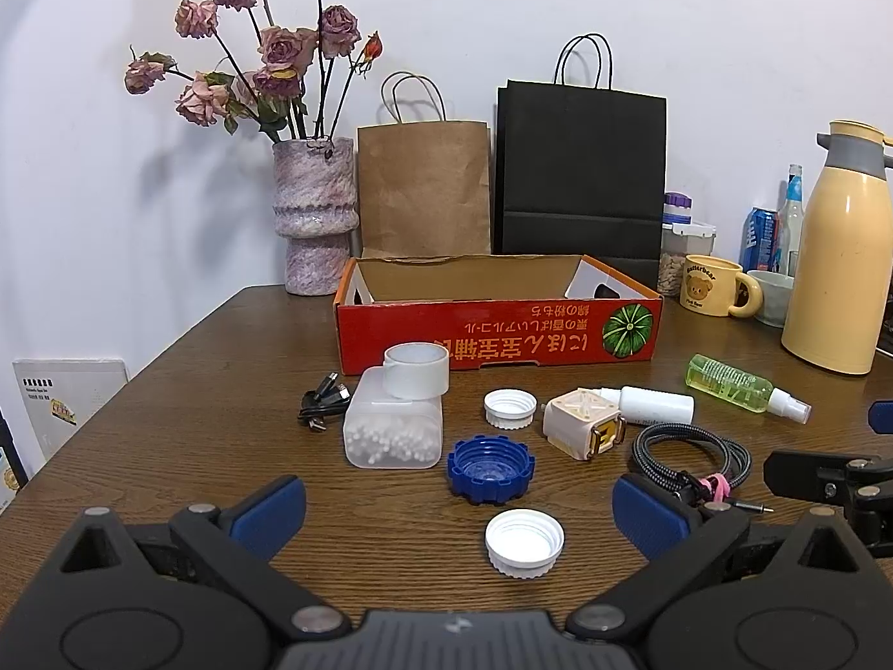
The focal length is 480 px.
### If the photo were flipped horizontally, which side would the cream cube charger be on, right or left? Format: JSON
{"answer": "left"}

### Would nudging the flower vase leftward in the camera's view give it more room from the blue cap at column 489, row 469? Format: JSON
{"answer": "yes"}

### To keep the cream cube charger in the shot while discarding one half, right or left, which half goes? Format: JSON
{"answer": "left"}

